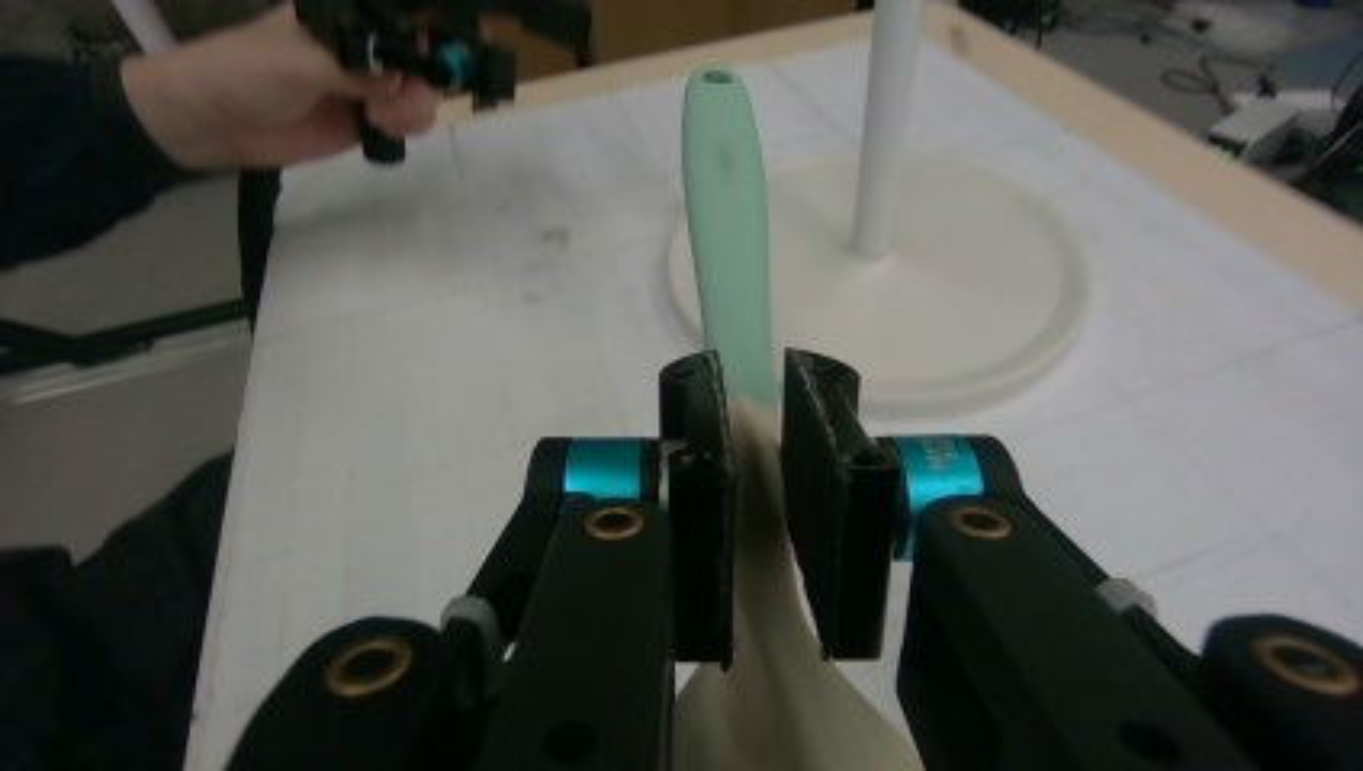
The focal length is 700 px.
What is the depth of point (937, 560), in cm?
6.5
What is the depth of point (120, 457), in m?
1.160
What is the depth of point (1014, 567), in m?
0.061
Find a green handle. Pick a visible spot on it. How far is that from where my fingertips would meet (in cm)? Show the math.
Where the fingertips would meet: pixel (736, 424), depth ≈ 11.2 cm
Green handle: pixel (721, 152), depth ≈ 16.1 cm
Ahead = object depth - fingertip depth = 16.1 - 11.2 = 4.9 cm
Right of the fingertips ≈ 0.0 cm
Down from the fingertips ≈ -6.0 cm
Total distance = √(ahead² + right² + down²) = √(4.9² + 0.0² + (-6.0)²) = 7.7 cm
